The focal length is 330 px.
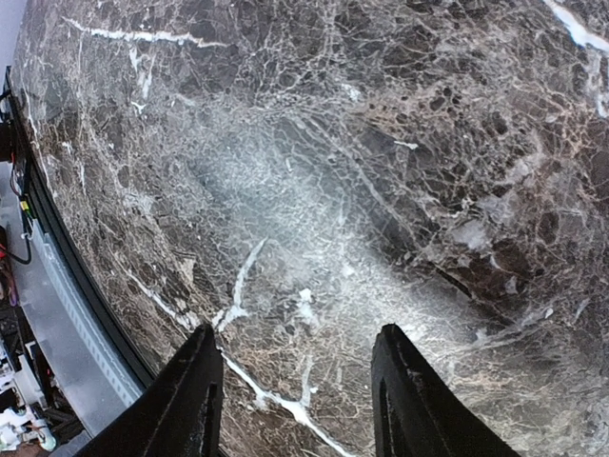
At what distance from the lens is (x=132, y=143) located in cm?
19.7

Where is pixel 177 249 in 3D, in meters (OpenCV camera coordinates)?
(-0.072, 0.014, 0.190)

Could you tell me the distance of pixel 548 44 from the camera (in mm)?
75

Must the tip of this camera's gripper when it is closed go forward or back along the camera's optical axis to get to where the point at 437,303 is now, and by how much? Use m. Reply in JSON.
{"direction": "forward", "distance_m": 0.023}

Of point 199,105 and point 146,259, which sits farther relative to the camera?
point 146,259

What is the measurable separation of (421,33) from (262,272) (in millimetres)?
127

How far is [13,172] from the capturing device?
0.378 m

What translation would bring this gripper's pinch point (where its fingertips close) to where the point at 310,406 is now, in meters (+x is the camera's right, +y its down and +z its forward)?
(0.007, 0.044, 0.064)

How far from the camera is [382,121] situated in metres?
0.114

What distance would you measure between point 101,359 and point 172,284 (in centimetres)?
19.2

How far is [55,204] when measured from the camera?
303 millimetres

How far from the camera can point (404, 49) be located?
0.103m

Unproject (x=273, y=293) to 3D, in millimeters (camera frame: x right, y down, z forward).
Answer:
(-11, 33, 158)

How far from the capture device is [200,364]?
77 mm

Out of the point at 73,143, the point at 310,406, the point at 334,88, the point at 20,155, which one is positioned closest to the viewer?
the point at 334,88

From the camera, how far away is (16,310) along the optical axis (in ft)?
1.824

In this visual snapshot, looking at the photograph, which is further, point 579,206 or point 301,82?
point 301,82

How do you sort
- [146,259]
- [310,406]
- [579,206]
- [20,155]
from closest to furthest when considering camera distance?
[579,206], [310,406], [146,259], [20,155]

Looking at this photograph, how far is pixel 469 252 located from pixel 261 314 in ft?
0.349

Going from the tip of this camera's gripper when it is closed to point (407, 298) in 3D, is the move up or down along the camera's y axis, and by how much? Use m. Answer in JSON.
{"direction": "up", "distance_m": 0.024}

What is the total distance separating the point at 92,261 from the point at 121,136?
0.133m

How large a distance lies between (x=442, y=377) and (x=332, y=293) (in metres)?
0.062

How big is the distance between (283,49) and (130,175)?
5.43 inches

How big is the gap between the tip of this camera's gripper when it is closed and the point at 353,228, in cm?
6.6

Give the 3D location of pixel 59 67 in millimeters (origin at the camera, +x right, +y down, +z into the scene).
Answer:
(-258, -174, 260)

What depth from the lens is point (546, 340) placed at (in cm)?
9.5

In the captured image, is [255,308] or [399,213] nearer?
[399,213]
